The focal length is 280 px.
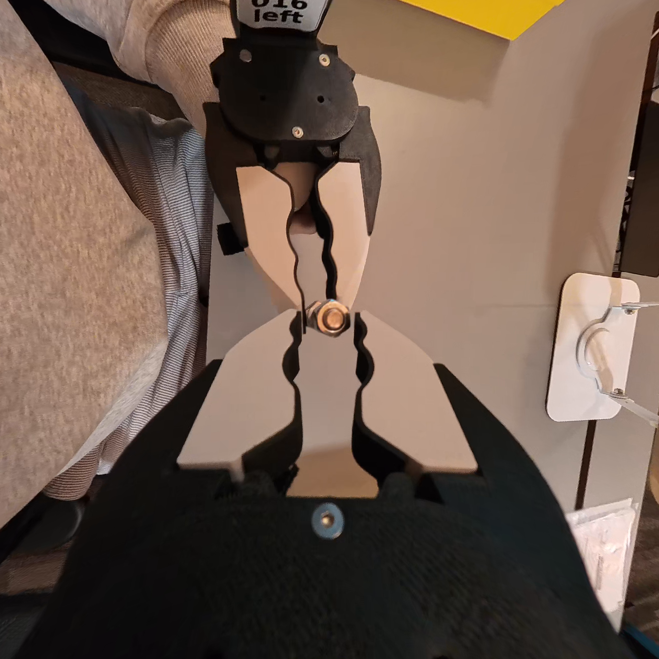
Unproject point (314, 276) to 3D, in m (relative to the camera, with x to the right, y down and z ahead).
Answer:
(-0.016, -0.059, 0.307)

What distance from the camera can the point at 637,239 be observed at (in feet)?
1.446

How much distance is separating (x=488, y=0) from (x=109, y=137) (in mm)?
427

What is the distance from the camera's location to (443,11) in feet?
1.008

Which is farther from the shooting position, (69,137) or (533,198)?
(533,198)

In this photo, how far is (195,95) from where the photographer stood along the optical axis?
0.191 metres

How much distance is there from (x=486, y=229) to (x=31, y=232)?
45.7 centimetres

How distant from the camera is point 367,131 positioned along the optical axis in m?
0.156

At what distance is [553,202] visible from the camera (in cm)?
38.8

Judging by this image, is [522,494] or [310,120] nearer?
[522,494]

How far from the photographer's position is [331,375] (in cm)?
32.4

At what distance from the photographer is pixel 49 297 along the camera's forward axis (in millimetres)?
208

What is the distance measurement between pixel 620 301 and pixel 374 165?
1.703 ft

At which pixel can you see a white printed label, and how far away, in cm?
(278, 14), 12.7 cm

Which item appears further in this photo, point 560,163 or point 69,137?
point 560,163

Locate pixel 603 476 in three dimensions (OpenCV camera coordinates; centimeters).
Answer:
(47.2, 25.4, 47.6)

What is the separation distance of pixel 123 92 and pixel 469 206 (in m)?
1.044

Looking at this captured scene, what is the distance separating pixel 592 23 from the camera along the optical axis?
37.5 cm
